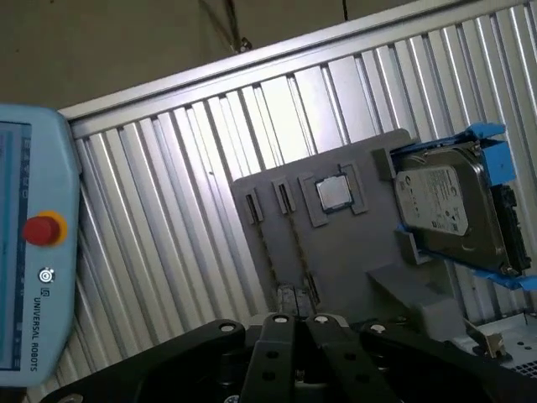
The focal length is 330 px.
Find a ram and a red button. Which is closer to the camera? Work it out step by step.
Ram: at (268, 252), depth ≈ 37.2 cm
Red button: at (40, 231), depth ≈ 32.3 cm
Compare the depths: 32.3 < 37.2
Closer to the camera: red button
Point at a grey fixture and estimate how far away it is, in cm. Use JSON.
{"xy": [352, 252], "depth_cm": 37.5}
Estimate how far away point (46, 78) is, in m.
1.140
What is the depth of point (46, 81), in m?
1.141
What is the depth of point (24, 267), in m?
0.343
